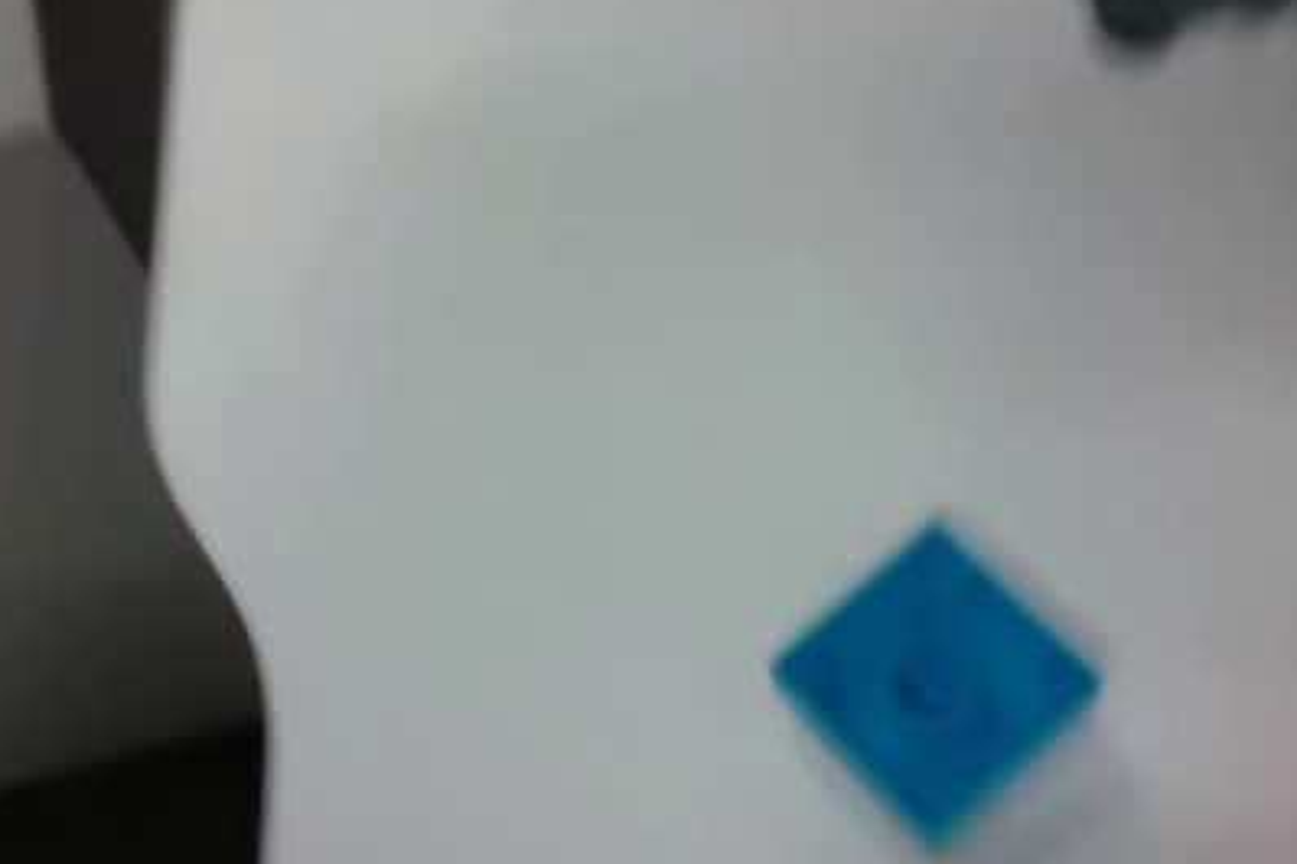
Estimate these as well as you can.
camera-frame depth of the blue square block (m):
0.273
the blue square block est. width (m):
0.033
